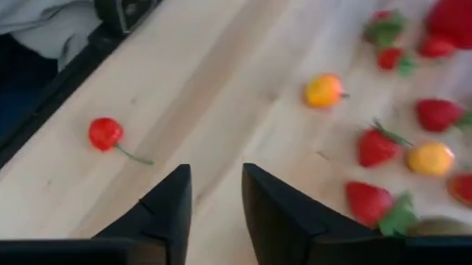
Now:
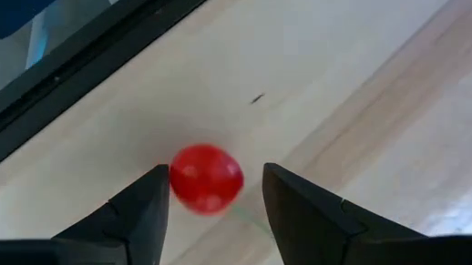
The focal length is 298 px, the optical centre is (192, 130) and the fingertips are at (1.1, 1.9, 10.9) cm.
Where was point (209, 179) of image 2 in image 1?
[107, 134]
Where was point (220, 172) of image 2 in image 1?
[112, 130]
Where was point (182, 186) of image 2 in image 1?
[95, 139]
